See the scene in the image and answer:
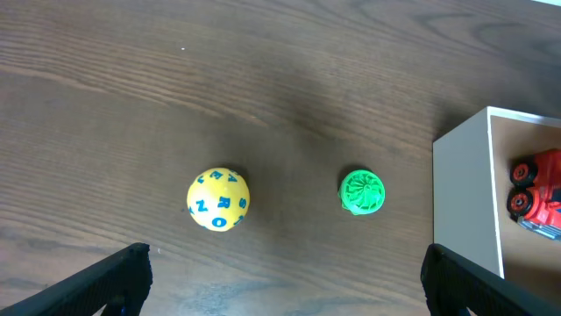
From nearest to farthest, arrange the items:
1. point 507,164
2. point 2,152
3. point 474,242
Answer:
point 474,242 → point 2,152 → point 507,164

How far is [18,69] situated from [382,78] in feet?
1.644

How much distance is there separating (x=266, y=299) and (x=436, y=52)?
43.5cm

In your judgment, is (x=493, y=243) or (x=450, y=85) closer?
(x=493, y=243)

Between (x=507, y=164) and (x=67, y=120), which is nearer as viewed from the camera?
(x=67, y=120)

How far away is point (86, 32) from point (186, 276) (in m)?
0.371

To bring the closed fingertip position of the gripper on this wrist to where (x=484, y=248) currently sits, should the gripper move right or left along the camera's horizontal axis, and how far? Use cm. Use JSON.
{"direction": "right", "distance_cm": 18.5}

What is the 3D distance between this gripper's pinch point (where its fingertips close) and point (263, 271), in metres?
0.242

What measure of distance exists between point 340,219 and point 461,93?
10.69 inches

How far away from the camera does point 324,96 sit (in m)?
0.401

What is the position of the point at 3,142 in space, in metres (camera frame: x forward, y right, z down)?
(0.341, -0.338, -0.019)

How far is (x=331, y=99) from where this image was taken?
1.311ft

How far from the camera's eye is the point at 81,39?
40.0cm

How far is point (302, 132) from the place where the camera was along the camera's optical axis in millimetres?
379

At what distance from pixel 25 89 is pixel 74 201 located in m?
0.173

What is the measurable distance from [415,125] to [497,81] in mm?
168

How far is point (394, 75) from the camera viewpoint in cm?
42.3

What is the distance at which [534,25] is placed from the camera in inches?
18.92

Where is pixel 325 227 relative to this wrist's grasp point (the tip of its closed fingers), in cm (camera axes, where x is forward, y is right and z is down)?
(24.4, 5.2, 4.9)

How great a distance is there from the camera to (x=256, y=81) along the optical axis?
0.400 m

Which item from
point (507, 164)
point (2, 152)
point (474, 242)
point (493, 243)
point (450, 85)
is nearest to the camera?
point (493, 243)

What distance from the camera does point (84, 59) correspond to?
390 millimetres

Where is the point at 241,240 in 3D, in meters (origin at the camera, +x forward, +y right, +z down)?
(0.327, -0.048, 0.093)

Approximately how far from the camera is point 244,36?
42.5 cm

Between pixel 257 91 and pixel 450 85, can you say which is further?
pixel 450 85

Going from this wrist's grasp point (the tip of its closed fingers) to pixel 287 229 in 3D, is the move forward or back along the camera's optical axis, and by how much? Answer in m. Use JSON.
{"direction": "forward", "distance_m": 0.240}

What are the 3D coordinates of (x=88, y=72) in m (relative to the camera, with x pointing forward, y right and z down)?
(0.383, -0.265, -0.117)
